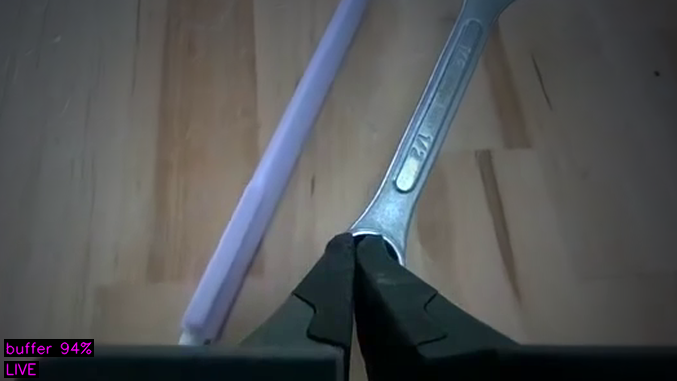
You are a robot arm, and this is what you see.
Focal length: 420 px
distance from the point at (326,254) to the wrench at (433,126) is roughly 42 mm
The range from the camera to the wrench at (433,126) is 107 mm.
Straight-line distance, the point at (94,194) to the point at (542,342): 104 mm.
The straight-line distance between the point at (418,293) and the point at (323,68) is 61 mm.
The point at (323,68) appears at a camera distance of 106 mm.
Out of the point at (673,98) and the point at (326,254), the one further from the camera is the point at (673,98).
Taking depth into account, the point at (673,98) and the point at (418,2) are 76 mm apart.
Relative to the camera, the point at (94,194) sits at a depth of 91 mm.
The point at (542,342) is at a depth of 92 mm.
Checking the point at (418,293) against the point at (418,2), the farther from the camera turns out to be the point at (418,2).
